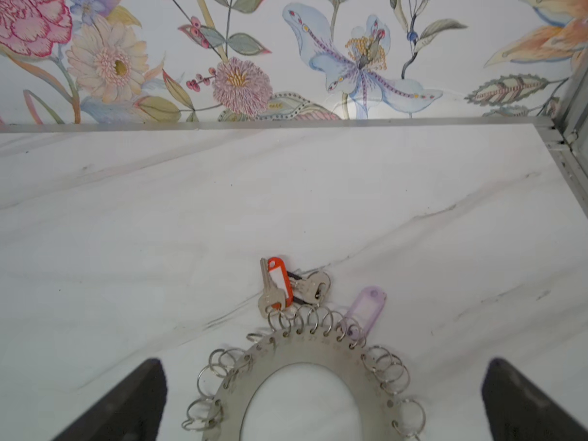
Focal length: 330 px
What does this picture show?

A curved grey holder fitted with metal rings, with some keys and plastic tags by it, sits on a white marble-patterned surface in front of a floral panel, with dark gripper tips at the lower edges.

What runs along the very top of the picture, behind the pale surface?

It is a white panel decorated with colourful flowers and leaves.

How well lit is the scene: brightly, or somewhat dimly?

Somewhat dimly, with soft light

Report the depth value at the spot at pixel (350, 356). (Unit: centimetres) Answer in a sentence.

The image puts the spot at pixel (350, 356) at a depth of 26.6 centimetres.

